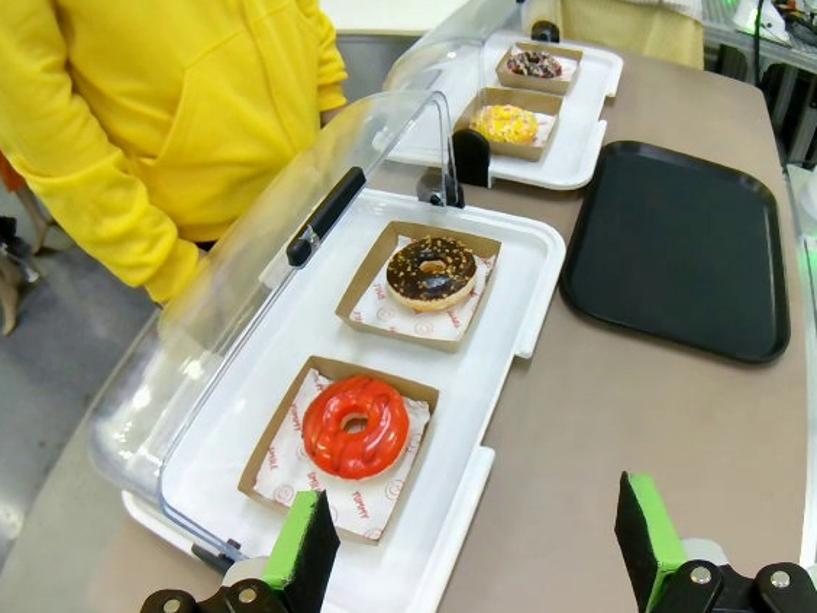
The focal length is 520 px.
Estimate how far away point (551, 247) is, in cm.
55.0
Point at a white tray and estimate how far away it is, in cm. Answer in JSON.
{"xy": [384, 586], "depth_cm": 38.1}
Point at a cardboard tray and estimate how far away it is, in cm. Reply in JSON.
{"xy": [484, 248], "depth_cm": 55.7}
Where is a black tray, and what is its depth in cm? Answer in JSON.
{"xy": [674, 255], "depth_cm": 56.2}
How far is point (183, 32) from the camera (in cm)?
43.7
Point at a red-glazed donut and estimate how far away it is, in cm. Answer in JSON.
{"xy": [349, 455], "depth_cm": 41.3}
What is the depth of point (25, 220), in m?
2.14
